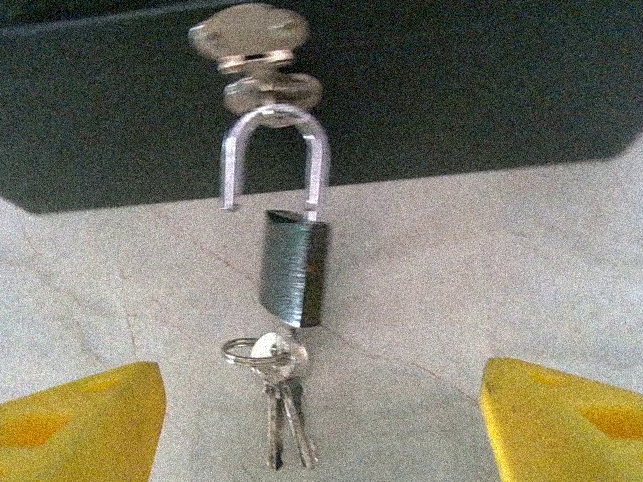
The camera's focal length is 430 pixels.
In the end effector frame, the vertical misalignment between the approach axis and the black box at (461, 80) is 5.7 cm up.
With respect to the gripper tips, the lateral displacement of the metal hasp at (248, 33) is 1.5 cm left.
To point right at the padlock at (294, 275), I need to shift 0.7 cm left and 0.8 cm up.
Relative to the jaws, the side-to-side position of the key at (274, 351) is 1.5 cm left.
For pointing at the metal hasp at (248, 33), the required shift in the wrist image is up.
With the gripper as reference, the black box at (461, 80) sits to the right.
